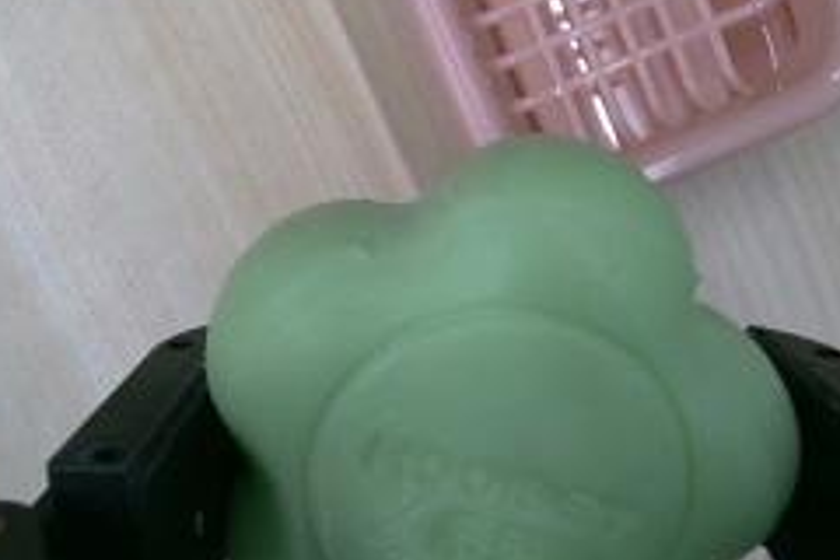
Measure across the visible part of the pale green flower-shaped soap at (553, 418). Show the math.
True span ≈ 5.7 cm
Edges: (233, 531), (755, 348)
Span in pixels = √((755 - 233)² + (531 - 348)²) = 553 px
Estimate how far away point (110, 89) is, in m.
0.175
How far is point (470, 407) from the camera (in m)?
0.068
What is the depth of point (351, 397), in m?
0.069
